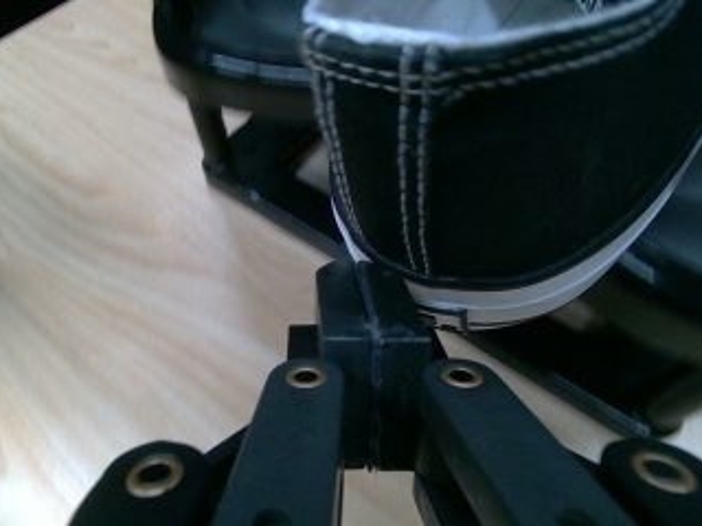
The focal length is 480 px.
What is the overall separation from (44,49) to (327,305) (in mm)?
421

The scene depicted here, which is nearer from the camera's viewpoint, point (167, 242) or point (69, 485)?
point (69, 485)

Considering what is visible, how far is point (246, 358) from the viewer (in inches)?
9.04

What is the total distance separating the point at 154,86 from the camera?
344 mm

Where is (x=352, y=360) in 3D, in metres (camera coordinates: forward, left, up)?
(0.080, 0.000, -0.016)

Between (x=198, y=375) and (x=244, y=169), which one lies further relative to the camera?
(x=244, y=169)

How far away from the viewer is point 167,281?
25.4 cm

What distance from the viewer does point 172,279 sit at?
25.4cm

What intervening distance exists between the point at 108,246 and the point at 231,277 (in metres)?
0.08

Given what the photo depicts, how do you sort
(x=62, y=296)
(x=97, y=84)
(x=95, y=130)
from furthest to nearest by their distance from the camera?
(x=97, y=84)
(x=95, y=130)
(x=62, y=296)

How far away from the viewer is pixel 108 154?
309 mm

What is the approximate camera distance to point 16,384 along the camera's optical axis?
0.22 metres

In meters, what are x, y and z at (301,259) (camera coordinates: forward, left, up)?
(0.260, 0.027, 0.002)

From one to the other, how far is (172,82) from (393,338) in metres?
0.16

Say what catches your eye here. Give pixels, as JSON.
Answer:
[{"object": "shoe", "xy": [523, 154]}]

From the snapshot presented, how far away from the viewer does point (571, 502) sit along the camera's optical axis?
0.05 meters

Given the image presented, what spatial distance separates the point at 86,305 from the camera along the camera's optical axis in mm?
247

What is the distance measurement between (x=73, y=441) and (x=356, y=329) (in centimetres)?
19.4
